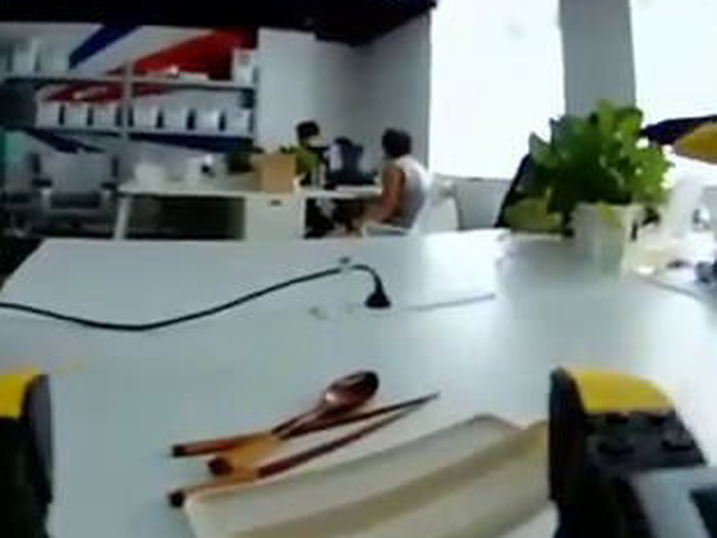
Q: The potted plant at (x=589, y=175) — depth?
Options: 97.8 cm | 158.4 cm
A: 97.8 cm
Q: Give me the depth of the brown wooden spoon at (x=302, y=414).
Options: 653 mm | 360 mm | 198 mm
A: 360 mm
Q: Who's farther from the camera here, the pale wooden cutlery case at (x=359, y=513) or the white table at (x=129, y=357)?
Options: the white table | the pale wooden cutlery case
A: the white table
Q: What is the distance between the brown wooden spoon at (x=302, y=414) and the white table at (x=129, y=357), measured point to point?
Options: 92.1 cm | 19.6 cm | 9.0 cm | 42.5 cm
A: 19.6 cm
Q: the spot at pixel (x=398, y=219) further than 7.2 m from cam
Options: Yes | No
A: No
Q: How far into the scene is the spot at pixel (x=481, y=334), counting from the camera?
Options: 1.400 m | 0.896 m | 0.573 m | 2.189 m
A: 0.573 m
